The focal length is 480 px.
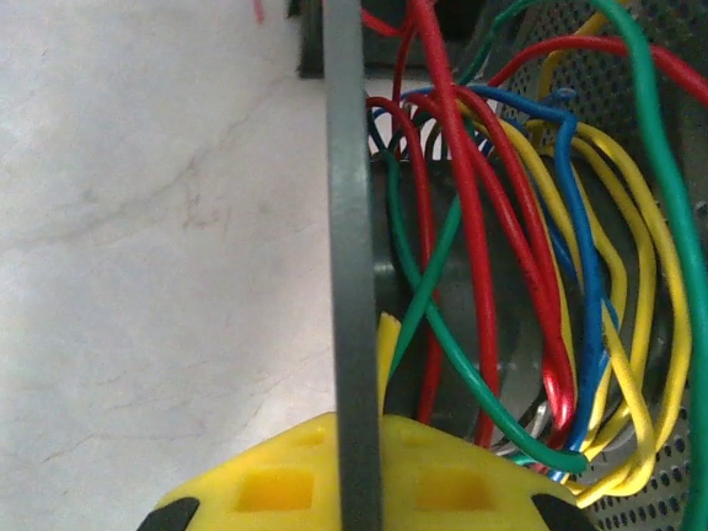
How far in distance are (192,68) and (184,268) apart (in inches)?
5.06

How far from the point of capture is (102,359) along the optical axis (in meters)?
0.286

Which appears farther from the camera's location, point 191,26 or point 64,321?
point 191,26

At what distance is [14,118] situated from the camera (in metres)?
0.279

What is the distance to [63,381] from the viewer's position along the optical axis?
28.0 cm

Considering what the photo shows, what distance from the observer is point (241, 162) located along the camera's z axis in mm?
313

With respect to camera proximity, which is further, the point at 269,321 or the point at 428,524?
the point at 269,321

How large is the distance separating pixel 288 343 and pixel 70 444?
13.7 cm

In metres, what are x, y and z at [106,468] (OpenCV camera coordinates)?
(-0.145, 0.119, 0.284)

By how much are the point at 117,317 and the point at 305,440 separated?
24.9 centimetres

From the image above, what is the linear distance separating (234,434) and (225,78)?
0.749 ft

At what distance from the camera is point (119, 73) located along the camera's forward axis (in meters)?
0.296

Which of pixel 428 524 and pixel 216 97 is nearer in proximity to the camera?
pixel 428 524

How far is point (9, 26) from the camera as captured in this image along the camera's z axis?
0.921ft

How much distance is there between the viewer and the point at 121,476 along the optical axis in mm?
285

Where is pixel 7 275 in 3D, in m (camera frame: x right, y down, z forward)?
(-0.197, 0.006, 0.275)

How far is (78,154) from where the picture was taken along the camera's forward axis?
287 millimetres

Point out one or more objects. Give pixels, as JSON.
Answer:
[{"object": "cables", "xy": [531, 247]}]
